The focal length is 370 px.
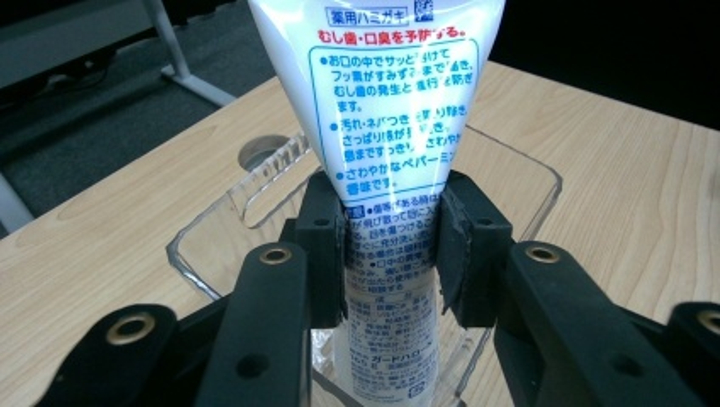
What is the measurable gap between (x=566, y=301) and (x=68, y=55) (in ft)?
5.404

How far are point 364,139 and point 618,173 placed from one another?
28.7 cm

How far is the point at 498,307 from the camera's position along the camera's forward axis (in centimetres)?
8.2

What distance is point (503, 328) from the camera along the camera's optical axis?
0.080m

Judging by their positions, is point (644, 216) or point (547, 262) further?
point (644, 216)

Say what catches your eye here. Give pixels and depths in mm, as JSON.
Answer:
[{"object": "white printed plastic toothpaste tube", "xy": [391, 128], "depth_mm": 86}]

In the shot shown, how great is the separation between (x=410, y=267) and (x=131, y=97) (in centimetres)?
177.4

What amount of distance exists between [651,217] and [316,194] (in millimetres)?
275

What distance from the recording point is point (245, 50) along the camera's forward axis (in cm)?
176.3

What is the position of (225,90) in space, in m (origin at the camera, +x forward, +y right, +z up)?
(1.540, -0.567, 0.475)

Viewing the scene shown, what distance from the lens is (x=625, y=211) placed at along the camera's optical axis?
0.264 meters

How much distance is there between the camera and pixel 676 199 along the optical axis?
0.890ft

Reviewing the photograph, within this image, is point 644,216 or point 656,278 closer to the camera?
point 656,278

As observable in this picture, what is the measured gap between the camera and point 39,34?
115.6cm

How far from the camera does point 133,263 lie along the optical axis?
24.0 cm

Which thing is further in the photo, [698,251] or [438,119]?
[698,251]

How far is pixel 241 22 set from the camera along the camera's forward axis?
196.4cm

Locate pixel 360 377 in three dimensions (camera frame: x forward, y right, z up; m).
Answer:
(0.114, 0.000, -0.054)
